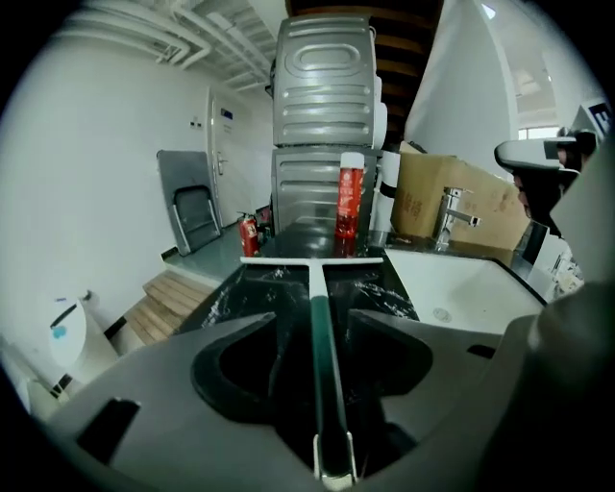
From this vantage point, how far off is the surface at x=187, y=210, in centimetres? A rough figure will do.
123
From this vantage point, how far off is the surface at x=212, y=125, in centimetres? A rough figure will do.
137
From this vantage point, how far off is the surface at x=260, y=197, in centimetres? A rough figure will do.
281
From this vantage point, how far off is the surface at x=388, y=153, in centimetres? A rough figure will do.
102
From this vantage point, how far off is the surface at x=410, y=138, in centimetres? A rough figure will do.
151
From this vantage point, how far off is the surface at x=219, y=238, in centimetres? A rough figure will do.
170
